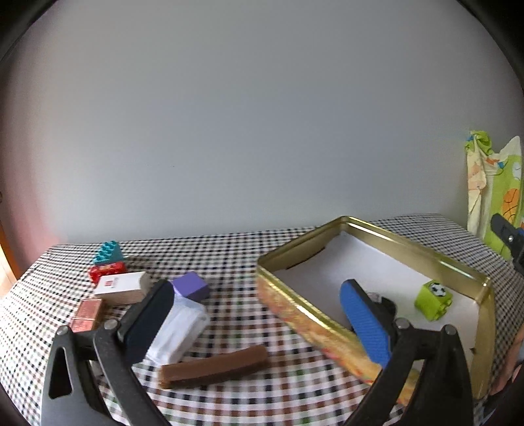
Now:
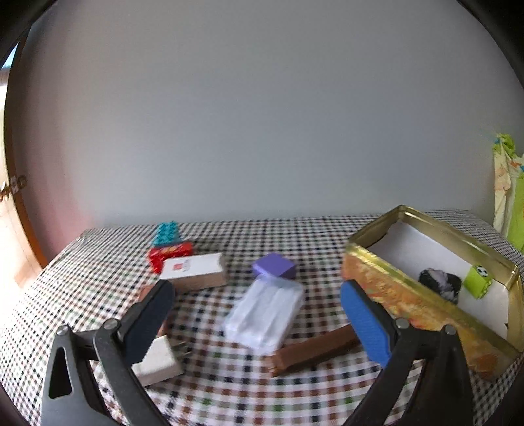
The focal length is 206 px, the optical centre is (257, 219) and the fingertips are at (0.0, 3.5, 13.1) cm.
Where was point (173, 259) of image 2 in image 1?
[107, 276]
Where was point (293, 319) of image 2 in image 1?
[193, 338]
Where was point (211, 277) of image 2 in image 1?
[131, 293]
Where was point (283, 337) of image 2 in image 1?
[179, 354]
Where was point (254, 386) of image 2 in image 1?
[151, 394]
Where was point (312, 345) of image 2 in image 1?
[201, 365]
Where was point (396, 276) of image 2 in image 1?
[299, 303]
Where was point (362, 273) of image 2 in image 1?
[271, 296]
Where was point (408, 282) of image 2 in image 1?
[312, 312]
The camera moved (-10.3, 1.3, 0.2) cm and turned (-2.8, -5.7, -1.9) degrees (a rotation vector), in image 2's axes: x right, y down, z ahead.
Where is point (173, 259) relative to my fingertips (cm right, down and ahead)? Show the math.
In image 1: (107, 276)
Lens distortion: too large to triangulate
Depth by eye ≈ 29.2 cm
Right of the camera ≈ -12.9 cm
Down from the camera ≈ 6.1 cm
Offset = (right, down, depth) − fingertips = (-12.9, 6.1, 29.2) − (0.0, 3.5, 13.1) = (-12.9, 2.6, 16.1) cm
Between the fingers? no
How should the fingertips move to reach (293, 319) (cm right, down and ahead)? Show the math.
In image 1: (193, 338)
Lens distortion: too large to triangulate
Depth by eye ≈ 21.8 cm
Right of the camera ≈ 4.2 cm
Down from the camera ≈ 11.8 cm
Offset = (right, down, depth) − fingertips = (4.2, 11.8, 21.8) − (0.0, 3.5, 13.1) = (4.2, 8.3, 8.7) cm
Between the fingers? no
